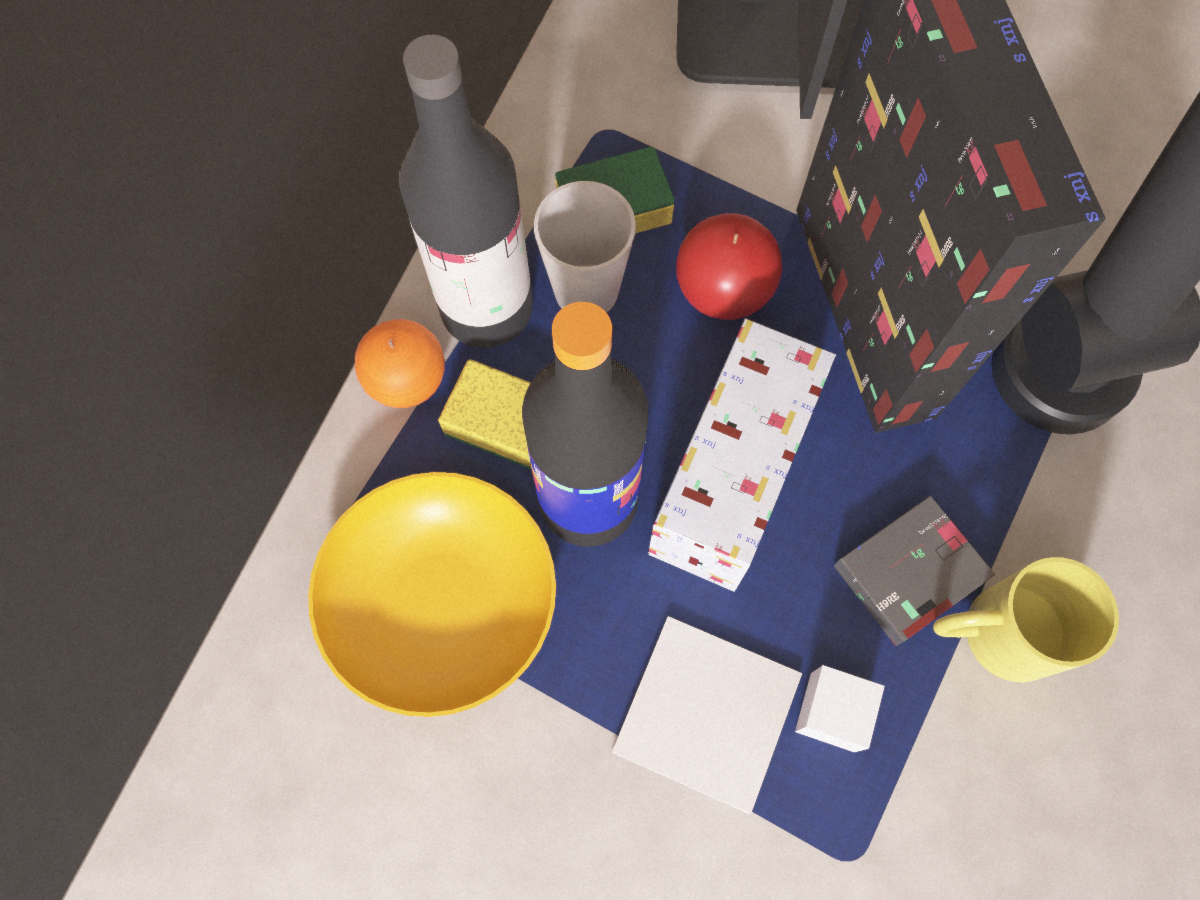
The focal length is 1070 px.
Operator: Where along the depth axis is the cup located at (585, 240), counting from the camera? Answer in metres. Just the number.
Robot: 0.849
Operator: Along the viewing direction, how far away is the sponge located at (488, 412)? Answer in metres. Just the number.
Robot: 0.805
Operator: Does the point at (59, 815) appear closer to the camera than the point at (786, 111) in this picture?
Robot: no
